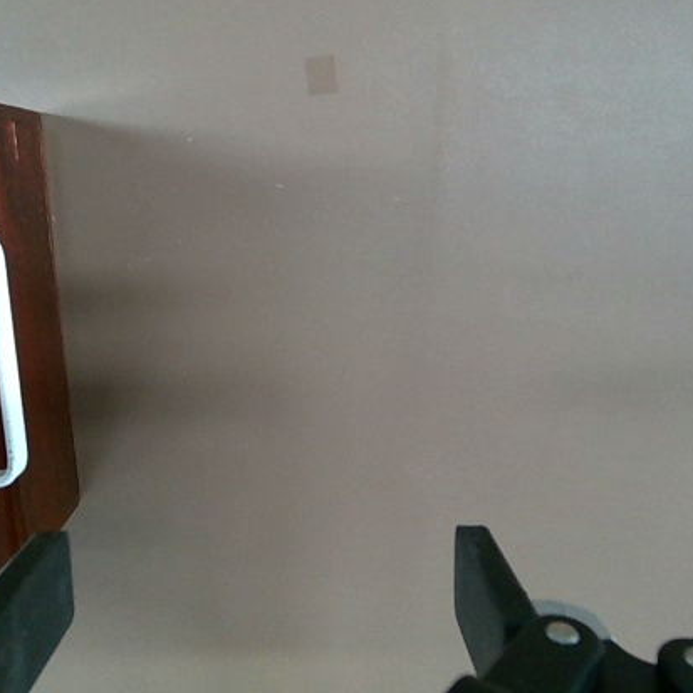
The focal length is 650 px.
- Tell me the sideways offset of the handle at pixel column 0, row 356 relative to the end effector. Use a full sentence.
- The arm's lateral step to align the jaws with the handle at pixel column 0, row 356 is 181 mm to the left.
- How much more forward travel do the fingers need to be level with the handle at pixel column 0, row 356? Use a full sentence.
- In the gripper's forward direction, the gap from the tips to the handle at pixel column 0, row 356 measures 250 mm.
